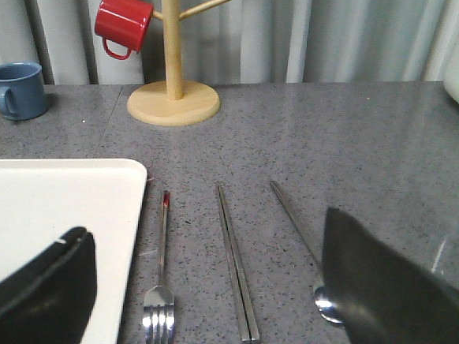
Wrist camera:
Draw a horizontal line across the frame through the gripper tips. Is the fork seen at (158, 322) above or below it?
below
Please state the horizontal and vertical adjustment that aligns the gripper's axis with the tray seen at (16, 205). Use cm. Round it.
left: 21 cm, down: 14 cm
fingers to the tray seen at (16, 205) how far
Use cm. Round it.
around 37 cm
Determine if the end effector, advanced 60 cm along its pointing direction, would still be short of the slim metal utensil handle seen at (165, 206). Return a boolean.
false
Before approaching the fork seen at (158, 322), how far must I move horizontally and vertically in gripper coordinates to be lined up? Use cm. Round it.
left: 4 cm, down: 16 cm
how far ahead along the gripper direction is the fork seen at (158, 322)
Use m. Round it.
around 0.14 m
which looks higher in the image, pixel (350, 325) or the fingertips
the fingertips
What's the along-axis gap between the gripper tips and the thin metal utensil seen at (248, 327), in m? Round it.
around 0.13 m
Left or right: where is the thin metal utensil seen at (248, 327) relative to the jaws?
right
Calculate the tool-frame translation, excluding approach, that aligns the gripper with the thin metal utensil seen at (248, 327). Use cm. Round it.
right: 3 cm, down: 17 cm
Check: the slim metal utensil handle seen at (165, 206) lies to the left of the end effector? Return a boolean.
true
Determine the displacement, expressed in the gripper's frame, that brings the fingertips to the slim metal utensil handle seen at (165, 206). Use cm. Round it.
left: 5 cm, down: 14 cm, forward: 27 cm
